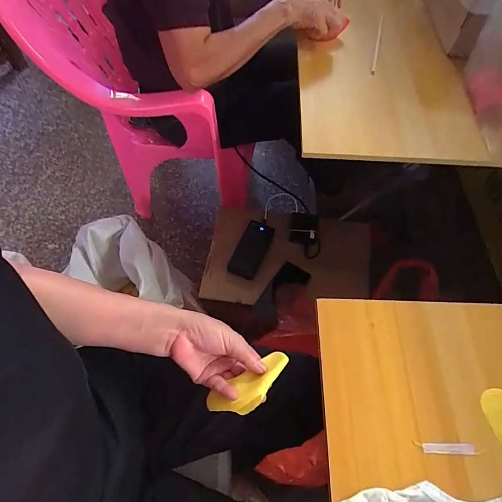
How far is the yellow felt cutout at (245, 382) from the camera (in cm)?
38.6
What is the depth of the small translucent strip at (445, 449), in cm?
39.2
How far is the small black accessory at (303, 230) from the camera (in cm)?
88.0
